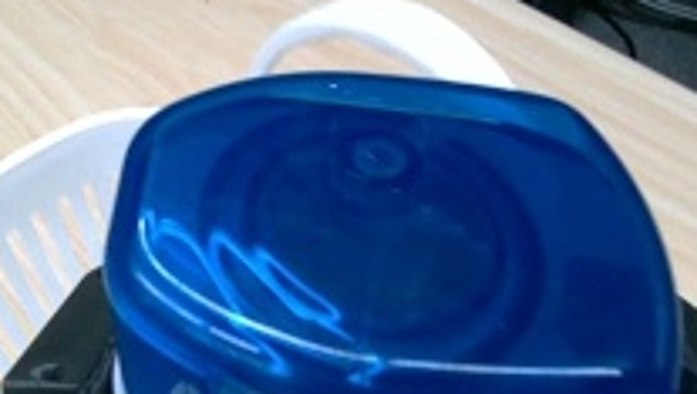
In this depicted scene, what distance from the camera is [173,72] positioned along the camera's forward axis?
14.10 inches

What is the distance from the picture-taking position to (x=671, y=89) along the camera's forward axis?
1.225 ft

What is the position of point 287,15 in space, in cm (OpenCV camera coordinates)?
(-3.3, -9.6, 39.4)

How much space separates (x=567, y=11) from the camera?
142.6cm

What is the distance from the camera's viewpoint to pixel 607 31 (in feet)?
4.851

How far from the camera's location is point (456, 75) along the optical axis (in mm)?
100

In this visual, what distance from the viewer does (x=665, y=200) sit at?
1.062 ft

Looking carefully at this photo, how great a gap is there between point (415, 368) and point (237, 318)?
1.5cm

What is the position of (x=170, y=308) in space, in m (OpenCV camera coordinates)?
(-0.015, 0.009, 0.059)

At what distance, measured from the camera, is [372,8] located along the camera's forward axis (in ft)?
0.445

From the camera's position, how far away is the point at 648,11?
4.911 ft

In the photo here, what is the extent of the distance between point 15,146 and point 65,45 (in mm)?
72

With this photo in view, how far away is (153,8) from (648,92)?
255mm

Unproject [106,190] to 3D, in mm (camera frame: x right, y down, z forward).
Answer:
(-66, -2, 196)

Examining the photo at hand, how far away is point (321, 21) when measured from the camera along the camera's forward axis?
0.139 m
